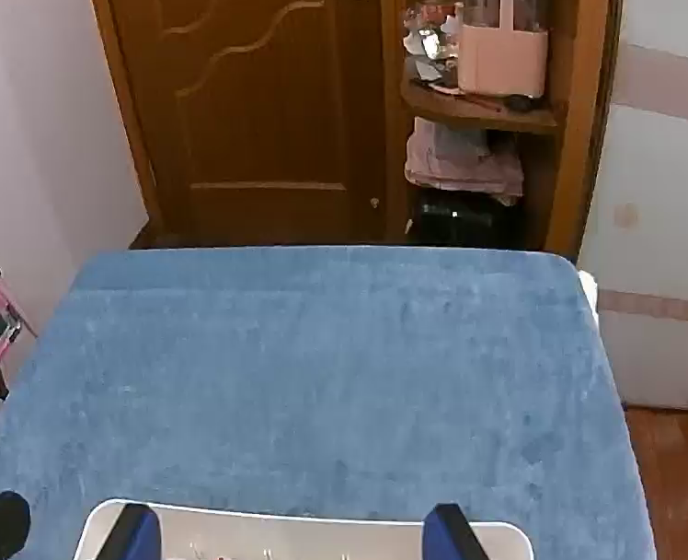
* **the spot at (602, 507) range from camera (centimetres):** 42.6
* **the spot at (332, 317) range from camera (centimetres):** 62.4
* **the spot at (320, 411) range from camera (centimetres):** 52.3
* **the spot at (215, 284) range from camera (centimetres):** 68.2
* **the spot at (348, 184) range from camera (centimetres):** 179.3
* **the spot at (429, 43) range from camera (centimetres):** 127.1
